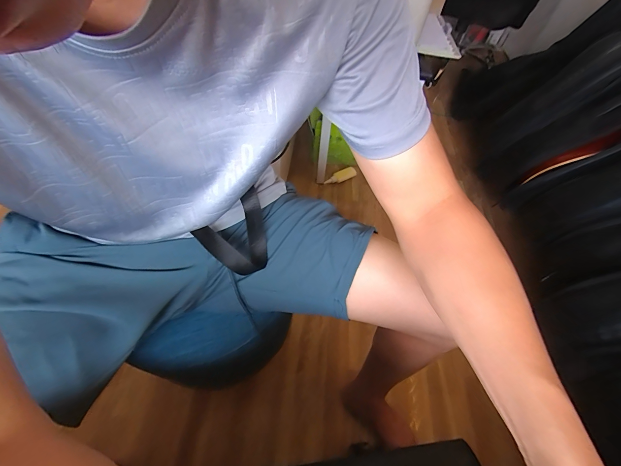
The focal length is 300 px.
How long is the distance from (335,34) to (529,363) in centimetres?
27.7

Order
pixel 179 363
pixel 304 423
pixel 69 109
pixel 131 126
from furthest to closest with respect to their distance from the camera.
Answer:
pixel 304 423 → pixel 179 363 → pixel 131 126 → pixel 69 109

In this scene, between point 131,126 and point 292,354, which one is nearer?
point 131,126

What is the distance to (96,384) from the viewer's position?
1.276ft

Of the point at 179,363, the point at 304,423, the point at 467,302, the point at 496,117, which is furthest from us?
the point at 496,117

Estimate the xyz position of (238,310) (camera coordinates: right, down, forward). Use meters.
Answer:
(-0.119, 0.128, 0.487)

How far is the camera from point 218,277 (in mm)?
431

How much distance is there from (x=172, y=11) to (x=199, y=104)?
0.255ft

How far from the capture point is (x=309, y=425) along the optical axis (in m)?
0.771

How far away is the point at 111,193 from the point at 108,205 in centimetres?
1.4

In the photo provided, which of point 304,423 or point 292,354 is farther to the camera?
point 292,354

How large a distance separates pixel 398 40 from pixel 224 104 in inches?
5.88

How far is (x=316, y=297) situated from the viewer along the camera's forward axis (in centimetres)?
42.9

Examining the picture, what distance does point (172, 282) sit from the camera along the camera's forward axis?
408mm

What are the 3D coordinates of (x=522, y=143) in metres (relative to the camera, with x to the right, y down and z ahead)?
(0.848, -0.358, 1.183)

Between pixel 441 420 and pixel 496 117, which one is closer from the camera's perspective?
pixel 441 420

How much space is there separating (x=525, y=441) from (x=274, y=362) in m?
0.722

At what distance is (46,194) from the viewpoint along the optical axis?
0.227 m

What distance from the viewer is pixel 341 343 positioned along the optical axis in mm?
884

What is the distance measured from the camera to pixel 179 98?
0.239 meters

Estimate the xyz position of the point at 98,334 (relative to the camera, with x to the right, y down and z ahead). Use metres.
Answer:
(-0.272, 0.130, 0.382)

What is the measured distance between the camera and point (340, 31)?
0.693 ft

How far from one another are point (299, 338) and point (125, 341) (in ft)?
1.856
